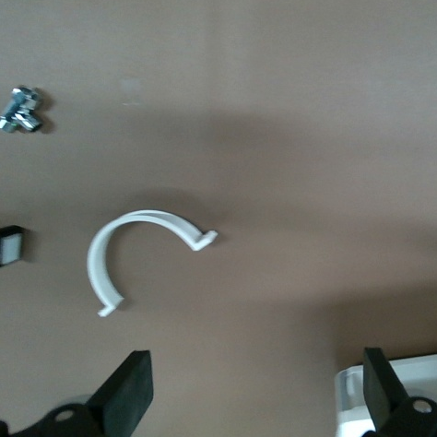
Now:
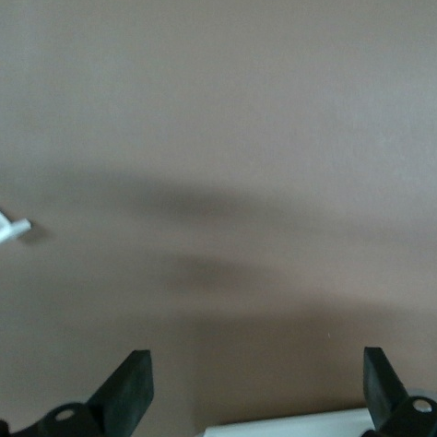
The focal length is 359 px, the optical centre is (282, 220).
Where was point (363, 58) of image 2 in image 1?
out of view
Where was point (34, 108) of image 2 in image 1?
[214, 147]
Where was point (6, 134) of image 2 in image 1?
[195, 168]
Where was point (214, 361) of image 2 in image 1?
[352, 321]
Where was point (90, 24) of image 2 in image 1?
[254, 79]
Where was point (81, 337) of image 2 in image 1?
[254, 309]
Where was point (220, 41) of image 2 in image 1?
[357, 83]
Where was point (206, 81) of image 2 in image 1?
[345, 116]
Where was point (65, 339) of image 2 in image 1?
[243, 310]
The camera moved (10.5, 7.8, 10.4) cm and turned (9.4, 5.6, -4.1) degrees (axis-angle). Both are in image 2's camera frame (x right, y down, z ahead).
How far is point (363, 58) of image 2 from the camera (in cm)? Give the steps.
In image 1: out of view, so can't triangulate
Depth ≈ 31.5 cm
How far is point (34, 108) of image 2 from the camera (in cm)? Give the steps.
In image 1: (214, 147)
Lens distortion: small
Corrected for the turn = (214, 147) rotated by (-9.4, -5.6, 4.1) degrees = (182, 200)
Shift in x = 182 - 34 = 148 px
Pixels from centre = 182 - 282 = -100 px
Depth = (focal length × move right - pixels from centre × move ahead) / shift = (359 × 10.5 - (-100) × 10.4) / 148 = (3769.5 - (-1040)) / 148 = 4809.5 / 148 = 32.5 cm
